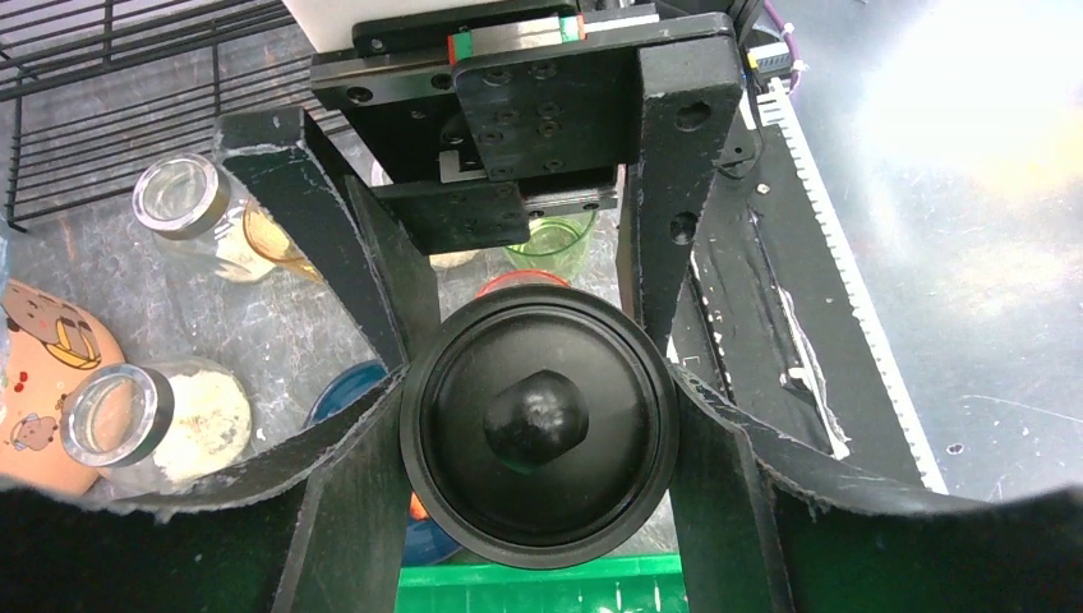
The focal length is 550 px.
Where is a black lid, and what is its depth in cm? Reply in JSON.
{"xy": [537, 428], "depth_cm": 10.8}
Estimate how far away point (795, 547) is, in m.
0.07
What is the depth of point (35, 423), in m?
0.38
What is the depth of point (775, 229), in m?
0.46
